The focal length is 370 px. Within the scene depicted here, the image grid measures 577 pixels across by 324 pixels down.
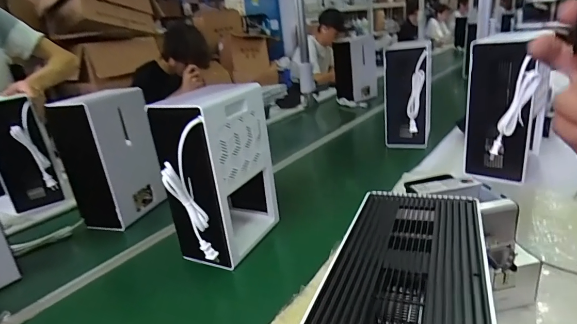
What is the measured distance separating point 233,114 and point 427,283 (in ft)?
1.668

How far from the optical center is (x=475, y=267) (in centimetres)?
34.6

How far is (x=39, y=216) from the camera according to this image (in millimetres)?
1113

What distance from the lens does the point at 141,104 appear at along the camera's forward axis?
3.483 ft

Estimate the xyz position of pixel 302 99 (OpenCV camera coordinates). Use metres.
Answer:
(0.088, -0.384, 2.294)

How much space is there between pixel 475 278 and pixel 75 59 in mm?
1627

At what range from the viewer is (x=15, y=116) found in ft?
3.512

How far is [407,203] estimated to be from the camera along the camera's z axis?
1.600ft

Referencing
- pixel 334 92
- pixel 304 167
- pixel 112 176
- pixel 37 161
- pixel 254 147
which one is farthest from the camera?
pixel 334 92

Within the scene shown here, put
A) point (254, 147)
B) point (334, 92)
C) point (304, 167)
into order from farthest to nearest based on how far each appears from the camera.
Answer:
point (334, 92) → point (304, 167) → point (254, 147)

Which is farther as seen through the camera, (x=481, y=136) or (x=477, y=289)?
(x=481, y=136)

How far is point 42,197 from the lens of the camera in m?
1.181

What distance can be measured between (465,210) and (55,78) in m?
1.447

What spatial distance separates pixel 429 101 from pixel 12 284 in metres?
1.266

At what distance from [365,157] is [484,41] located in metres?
0.877

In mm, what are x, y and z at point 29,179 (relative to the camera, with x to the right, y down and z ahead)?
(-796, 53, 1141)

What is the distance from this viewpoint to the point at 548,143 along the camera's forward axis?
1178 mm

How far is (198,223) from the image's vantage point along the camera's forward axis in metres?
0.705

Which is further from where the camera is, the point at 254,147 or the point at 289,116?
the point at 289,116

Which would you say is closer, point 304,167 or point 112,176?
point 112,176

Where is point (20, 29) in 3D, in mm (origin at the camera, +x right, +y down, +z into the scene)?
(-976, -482, 1351)

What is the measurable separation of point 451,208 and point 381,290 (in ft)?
0.648

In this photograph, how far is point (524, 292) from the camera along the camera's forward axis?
21.68 inches
